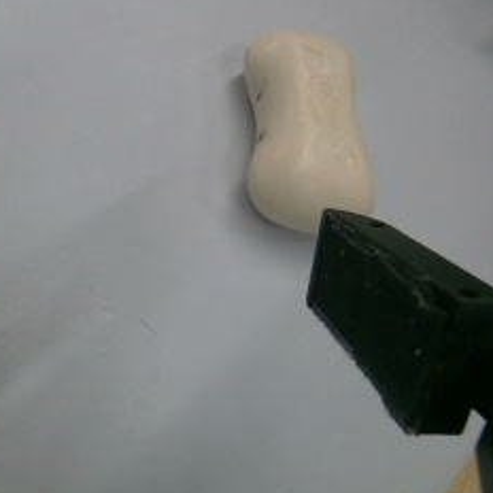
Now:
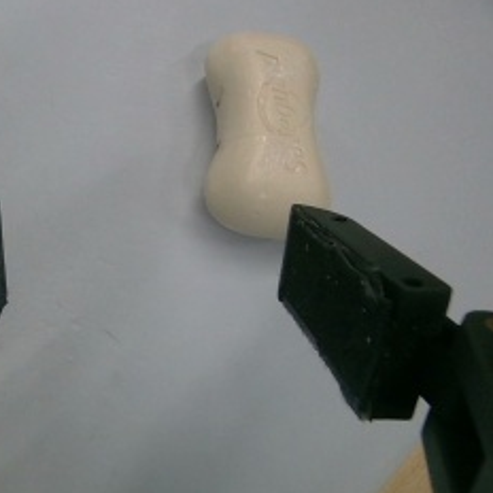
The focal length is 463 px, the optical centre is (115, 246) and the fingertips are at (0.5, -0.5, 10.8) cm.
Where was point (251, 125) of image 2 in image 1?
[301, 115]
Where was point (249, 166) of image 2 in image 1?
[301, 155]
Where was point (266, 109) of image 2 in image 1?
[314, 101]
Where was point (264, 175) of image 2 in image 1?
[316, 164]
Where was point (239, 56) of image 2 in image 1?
[284, 50]
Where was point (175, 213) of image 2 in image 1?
[212, 204]
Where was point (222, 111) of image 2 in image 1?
[264, 103]
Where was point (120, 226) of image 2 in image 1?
[155, 211]
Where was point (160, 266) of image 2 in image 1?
[198, 257]
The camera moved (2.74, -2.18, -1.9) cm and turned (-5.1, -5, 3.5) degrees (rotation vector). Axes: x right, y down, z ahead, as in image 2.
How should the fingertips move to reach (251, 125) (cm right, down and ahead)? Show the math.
Match in image 1: (301, 115)
Lens distortion: small
Corrected for the turn = (301, 115) rotated by (5.1, 5, -3.5) degrees = (346, 49)
Shift in x = 346 − 251 = 95 px
Pixels from centre = 346 − 115 = 231 px
Depth = (focal length × move right − pixels from centre × move ahead) ÷ shift = (463 × 2.74 − 231 × (-1.9)) ÷ 95 = (1268.62 − (-438.9)) ÷ 95 = 1707.52 ÷ 95 = 18.0 cm
Right of the camera = (x − centre x) × depth ÷ focal length = (251 − 115) × 18.0 ÷ 463 = 5.3 cm
Down from the camera = (y − centre y) × depth ÷ focal length = (125 − 246) × 18.0 ÷ 463 = -4.7 cm
From the fingertips = (right, down, depth) − fingertips = (5.3, -4.7, 18.0) − (0.5, -0.5, 10.8) = (4.8, -4.2, 7.2) cm
Between the fingers? no
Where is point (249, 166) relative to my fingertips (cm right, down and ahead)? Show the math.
Match in image 1: (301, 155)
Lens distortion: small
Corrected for the turn = (301, 155) rotated by (5.1, 5, -3.5) degrees = (347, 93)
Shift in x = 347 − 249 = 98 px
Pixels from centre = 347 − 115 = 232 px
Depth = (focal length × move right − pixels from centre × move ahead) ÷ shift = (463 × 2.74 − 232 × (-1.9)) ÷ 98 = (1268.62 − (-440.8)) ÷ 98 = 1709.42 ÷ 98 = 17.4 cm
Right of the camera = (x − centre x) × depth ÷ focal length = (249 − 115) × 17.4 ÷ 463 = 5.0 cm
Down from the camera = (y − centre y) × depth ÷ focal length = (166 − 246) × 17.4 ÷ 463 = -3.0 cm
From the fingertips = (right, down, depth) − fingertips = (5.0, -3.0, 17.4) − (0.5, -0.5, 10.8) = (4.5, -2.5, 6.6) cm
Between the fingers? no
